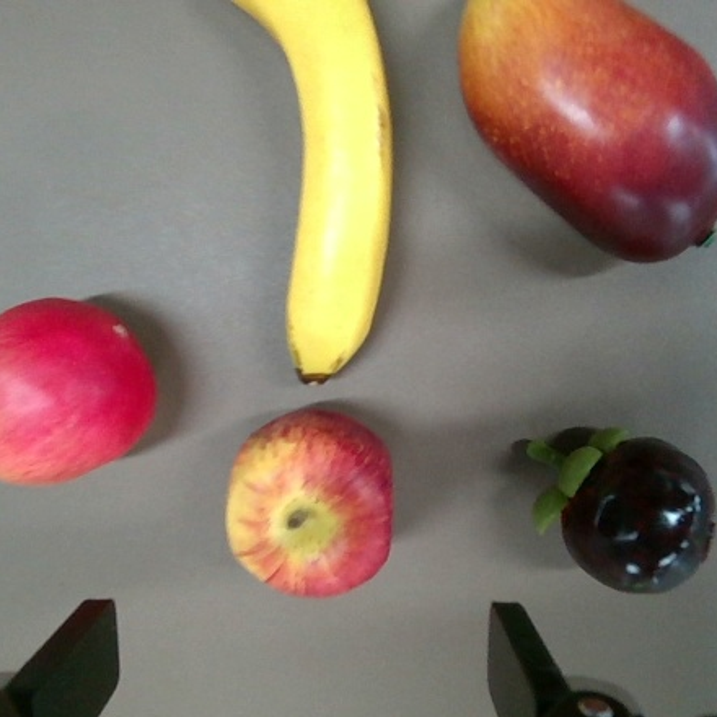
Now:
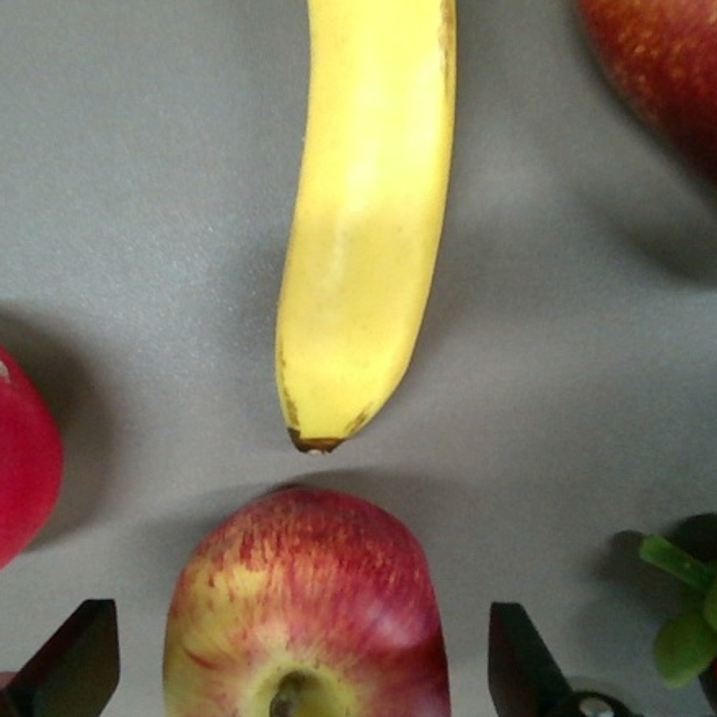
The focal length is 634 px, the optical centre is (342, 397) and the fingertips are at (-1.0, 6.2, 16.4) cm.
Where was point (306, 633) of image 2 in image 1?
[314, 480]
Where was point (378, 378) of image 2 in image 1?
[348, 335]
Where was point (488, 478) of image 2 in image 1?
[428, 405]
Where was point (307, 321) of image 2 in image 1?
[304, 301]
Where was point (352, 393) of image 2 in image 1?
[333, 345]
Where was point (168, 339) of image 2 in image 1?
[220, 315]
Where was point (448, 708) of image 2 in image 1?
[390, 536]
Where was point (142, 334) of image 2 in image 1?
[204, 312]
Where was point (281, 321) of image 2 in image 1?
[289, 301]
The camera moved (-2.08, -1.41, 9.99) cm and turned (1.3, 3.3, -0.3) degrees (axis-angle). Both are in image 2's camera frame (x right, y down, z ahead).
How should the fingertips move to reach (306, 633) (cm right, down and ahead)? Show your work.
Match in image 1: (314, 480)
Lens distortion: small
Corrected for the turn = (314, 480) rotated by (-1.3, -3.3, 0.3) degrees = (277, 495)
Shift in y = 495 − 633 = -138 px
Pixels from centre = 495 − 397 = 98 px
Depth = (focal length × move down − pixels from centre × move ahead) / shift = (634 × (-1.41) − 98 × 9.99) / (-138) = (-893.94 − 979.02) / (-138) = -1872.96 / (-138) = 13.6 cm
Right of the camera = (x − centre x) × depth / focal length = (306 − 342) × 13.6 / 634 = -0.8 cm
Down from the camera = (y − centre y) × depth / focal length = (633 − 397) × 13.6 / 634 = 5.1 cm
Offset = (right, down, depth) − fingertips = (-0.8, 5.1, 13.6) − (-1.0, 6.2, 16.4) = (0.2, -1.1, -2.8) cm
Would closing now pinch that exact spot? maybe
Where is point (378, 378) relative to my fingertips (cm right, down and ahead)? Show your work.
Match in image 1: (348, 335)
Lens distortion: small
Corrected for the turn = (348, 335) rotated by (-1.3, -3.3, 0.3) degrees = (312, 349)
Shift in x = 312 − 378 = -66 px
Pixels from centre = 312 − 342 = -30 px
Depth = (focal length × move right − pixels from centre × move ahead) / shift = (634 × (-2.08) − (-30) × 9.99) / (-66) = (-1318.72 − (-299.7)) / (-66) = -1019.02 / (-66) = 15.4 cm
Right of the camera = (x − centre x) × depth / focal length = (378 − 342) × 15.4 / 634 = 0.9 cm
Down from the camera = (y − centre y) × depth / focal length = (378 − 397) × 15.4 / 634 = -0.5 cm
Offset = (right, down, depth) − fingertips = (0.9, -0.5, 15.4) − (-1.0, 6.2, 16.4) = (1.9, -6.7, -1.0) cm
Would closing now pinch that exact spot? no
